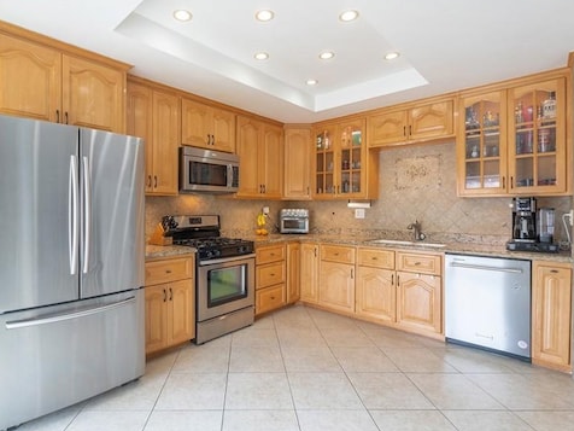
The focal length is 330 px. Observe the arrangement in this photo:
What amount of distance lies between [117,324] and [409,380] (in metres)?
2.14

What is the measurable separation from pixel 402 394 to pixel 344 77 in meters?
2.85

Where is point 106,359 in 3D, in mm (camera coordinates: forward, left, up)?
(2044, 1183, -937)

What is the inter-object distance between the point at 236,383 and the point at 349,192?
8.79ft

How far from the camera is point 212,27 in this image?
2.33 m

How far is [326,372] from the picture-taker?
2633 millimetres

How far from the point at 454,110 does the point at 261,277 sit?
2.64 meters

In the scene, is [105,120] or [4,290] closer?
[4,290]

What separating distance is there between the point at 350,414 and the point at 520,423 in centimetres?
98

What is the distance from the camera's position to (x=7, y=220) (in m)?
1.62

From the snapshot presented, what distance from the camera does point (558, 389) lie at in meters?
2.56

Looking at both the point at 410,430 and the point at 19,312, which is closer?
the point at 19,312

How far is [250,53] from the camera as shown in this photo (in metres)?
2.78

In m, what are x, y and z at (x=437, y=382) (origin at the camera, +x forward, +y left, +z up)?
(2.58, -1.08, -1.22)

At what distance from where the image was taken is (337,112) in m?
4.05

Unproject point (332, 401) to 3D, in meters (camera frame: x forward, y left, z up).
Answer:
(2.24, -0.28, -1.22)

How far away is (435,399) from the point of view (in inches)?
92.3

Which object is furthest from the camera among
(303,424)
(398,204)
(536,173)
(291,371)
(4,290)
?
(398,204)

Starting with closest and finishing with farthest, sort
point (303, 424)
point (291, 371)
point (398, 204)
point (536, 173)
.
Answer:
point (303, 424) < point (291, 371) < point (536, 173) < point (398, 204)

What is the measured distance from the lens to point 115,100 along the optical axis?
2.39 m

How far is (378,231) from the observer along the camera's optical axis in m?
4.34

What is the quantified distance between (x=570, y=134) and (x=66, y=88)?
391 centimetres

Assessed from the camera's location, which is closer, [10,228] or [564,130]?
[10,228]
